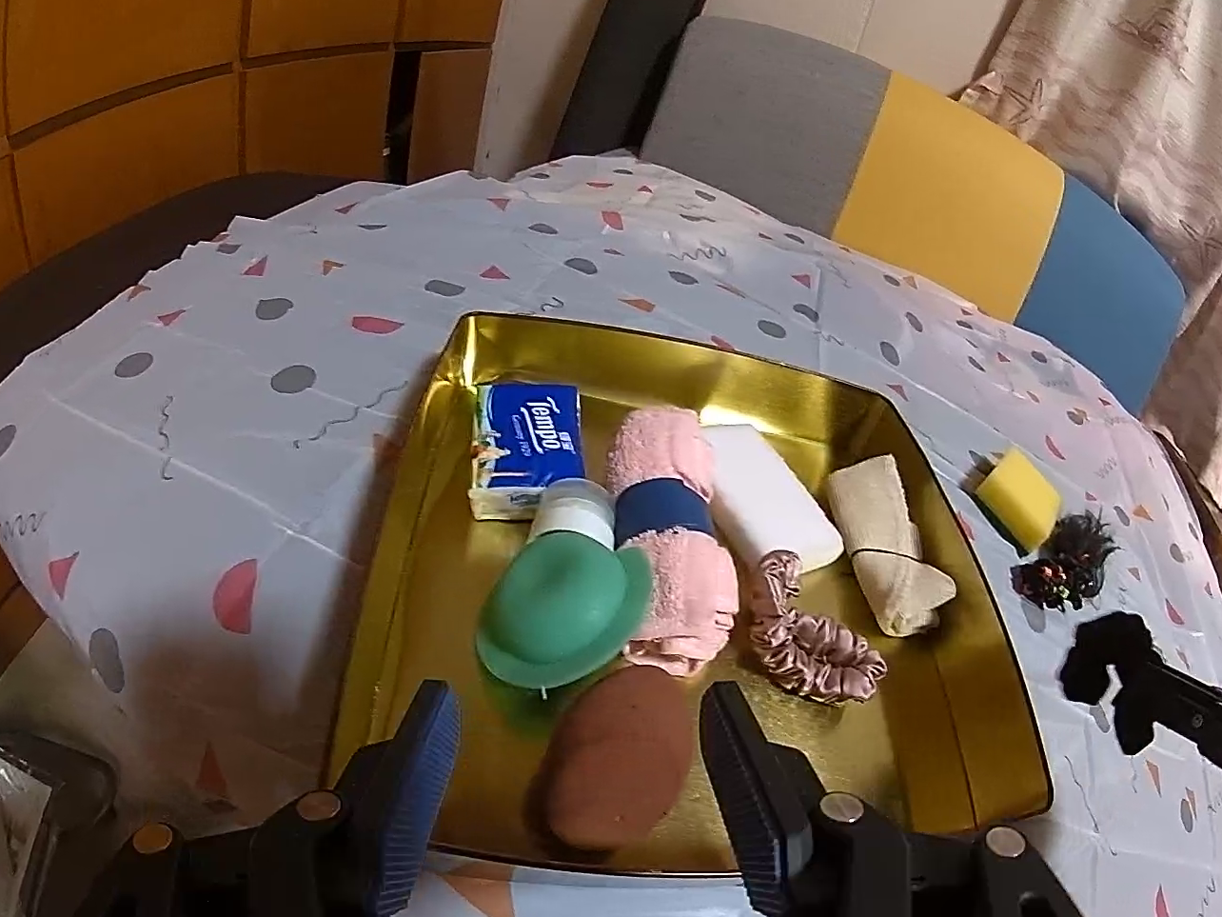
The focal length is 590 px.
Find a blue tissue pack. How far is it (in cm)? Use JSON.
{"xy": [529, 443], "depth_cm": 27.2}
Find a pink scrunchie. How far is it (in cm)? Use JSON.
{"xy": [815, 647], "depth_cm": 24.3}
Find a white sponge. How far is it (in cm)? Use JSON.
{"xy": [767, 495], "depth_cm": 28.8}
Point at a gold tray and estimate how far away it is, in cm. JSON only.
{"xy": [1000, 690], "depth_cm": 21.4}
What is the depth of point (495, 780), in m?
0.201
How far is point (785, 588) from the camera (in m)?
0.247
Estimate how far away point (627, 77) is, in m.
0.890
